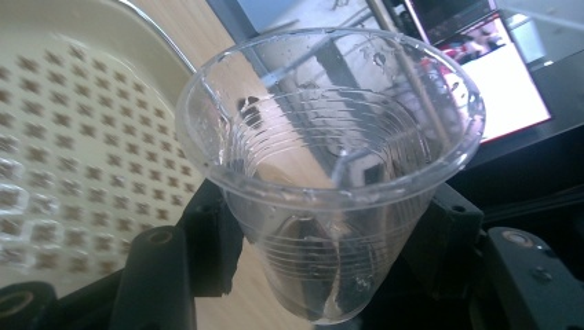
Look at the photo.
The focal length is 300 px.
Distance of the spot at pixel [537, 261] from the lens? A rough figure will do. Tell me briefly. The range from the camera to the spot at pixel [537, 261] is 0.06 metres.
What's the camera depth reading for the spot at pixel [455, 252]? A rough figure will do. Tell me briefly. In camera coordinates, the spot at pixel [455, 252] has a depth of 0.07 metres.
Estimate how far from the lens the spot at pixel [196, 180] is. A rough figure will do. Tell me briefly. The depth of the spot at pixel [196, 180] is 0.19 metres.
